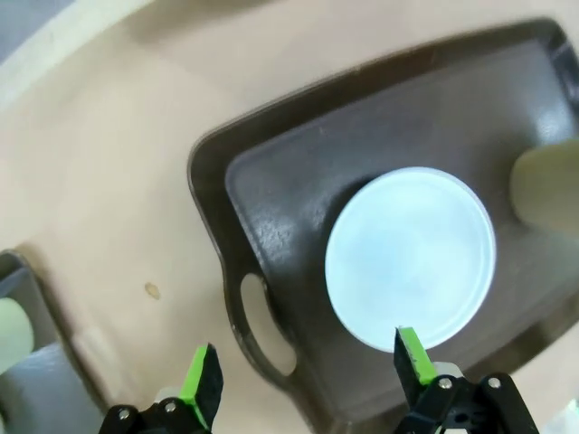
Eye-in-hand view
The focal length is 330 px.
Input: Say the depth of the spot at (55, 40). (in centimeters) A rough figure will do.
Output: 21cm
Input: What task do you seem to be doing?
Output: I seem to be placing dishes on a tray or picking them up from it.
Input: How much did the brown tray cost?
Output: I can't tell from the photo.
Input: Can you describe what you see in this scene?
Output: A dark brown tray with a handle opening sits on a beige surface, holding a round white dish and a pale yellowish object that looks like a cup. Part of a gray container with pale green items shows at the left edge. Two black gripper fingers with bright green tips reach in from the bottom.
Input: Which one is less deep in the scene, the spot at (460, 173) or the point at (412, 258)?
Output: The point at (412, 258)
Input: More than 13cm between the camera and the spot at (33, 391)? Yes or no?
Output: Yes
